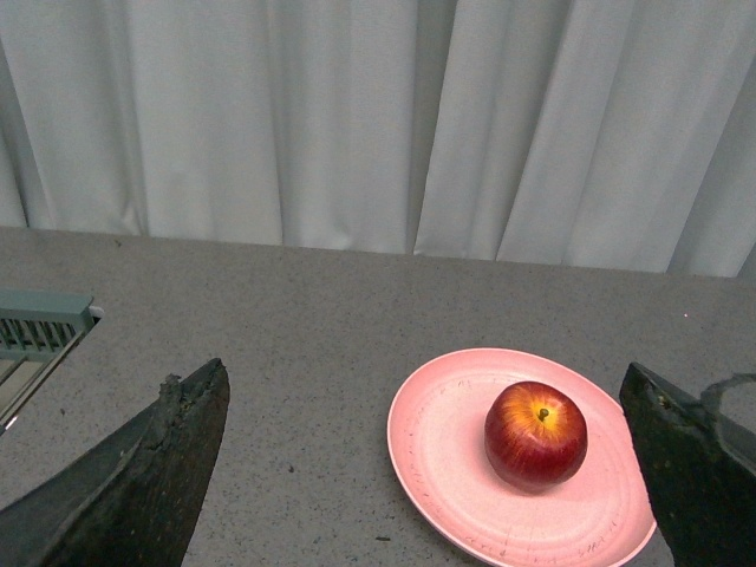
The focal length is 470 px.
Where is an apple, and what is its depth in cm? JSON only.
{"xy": [536, 431], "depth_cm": 35.8}
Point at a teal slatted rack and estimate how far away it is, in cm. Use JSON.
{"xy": [43, 324], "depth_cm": 56.7}
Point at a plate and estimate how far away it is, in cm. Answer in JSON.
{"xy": [594, 520], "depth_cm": 36.9}
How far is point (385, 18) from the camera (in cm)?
55.0
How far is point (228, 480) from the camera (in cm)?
38.6
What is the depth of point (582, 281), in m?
0.692
